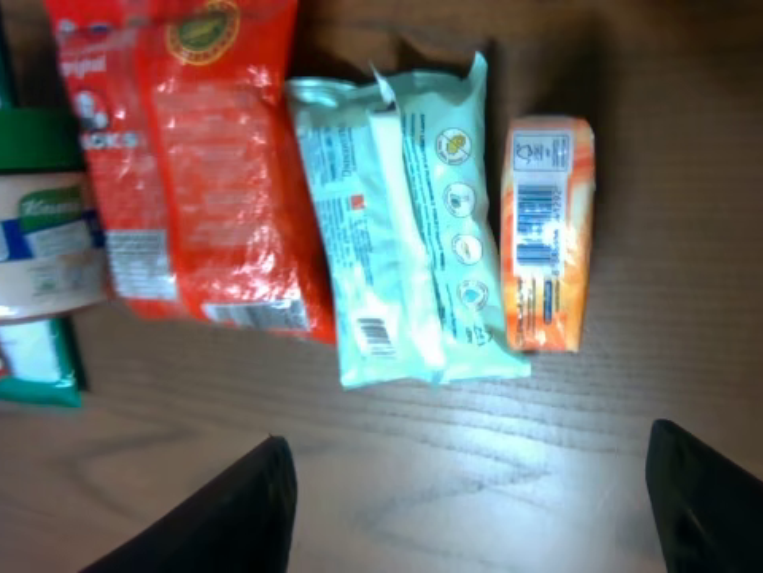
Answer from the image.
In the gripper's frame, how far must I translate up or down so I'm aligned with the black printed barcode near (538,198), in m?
In the tool frame, the vertical correction needed to align with the black printed barcode near (538,198) is 0.030 meters up.
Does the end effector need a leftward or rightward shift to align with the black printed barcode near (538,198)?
From what I can see, right.
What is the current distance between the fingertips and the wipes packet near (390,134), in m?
0.130 meters away.
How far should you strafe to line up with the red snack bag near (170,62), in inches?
Should be 4.2 inches left.
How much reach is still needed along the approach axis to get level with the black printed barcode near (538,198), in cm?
8.2 centimeters more.
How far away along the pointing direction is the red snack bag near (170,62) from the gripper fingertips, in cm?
The red snack bag near (170,62) is 13.1 centimeters ahead.
